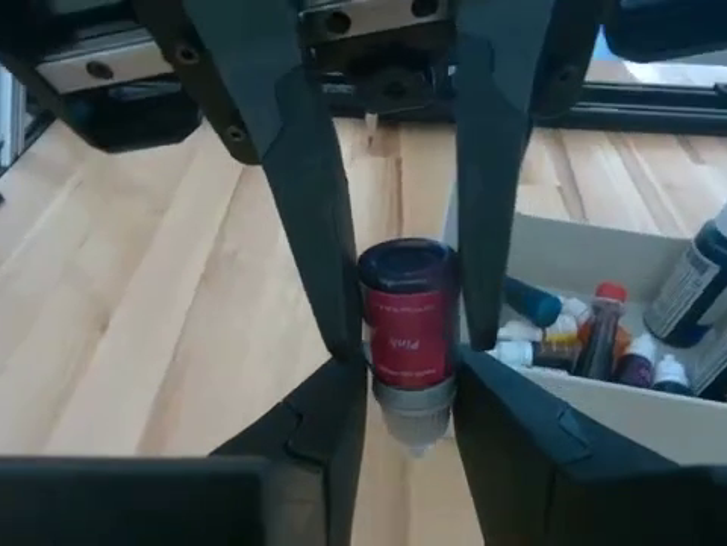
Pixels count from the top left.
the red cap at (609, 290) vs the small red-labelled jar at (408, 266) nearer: The small red-labelled jar.
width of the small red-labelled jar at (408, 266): 1.6cm.
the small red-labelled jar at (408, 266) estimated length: 2.8cm.
